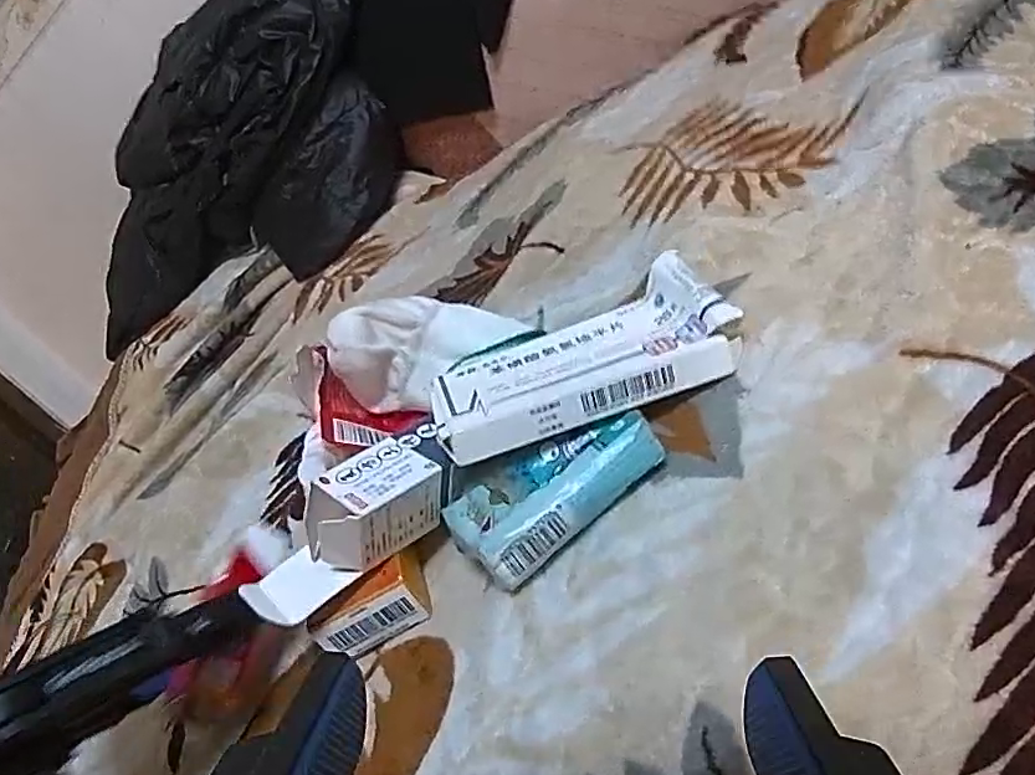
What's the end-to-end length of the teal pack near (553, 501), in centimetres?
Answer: 7.8 centimetres.
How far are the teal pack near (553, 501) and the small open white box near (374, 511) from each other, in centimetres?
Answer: 6.4 centimetres.
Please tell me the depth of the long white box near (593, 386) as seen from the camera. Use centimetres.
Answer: 27.4 centimetres.
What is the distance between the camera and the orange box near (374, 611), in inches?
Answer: 11.2 inches.
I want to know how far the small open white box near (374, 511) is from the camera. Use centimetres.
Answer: 26.5 centimetres.
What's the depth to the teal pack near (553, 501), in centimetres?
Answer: 26.0 centimetres.
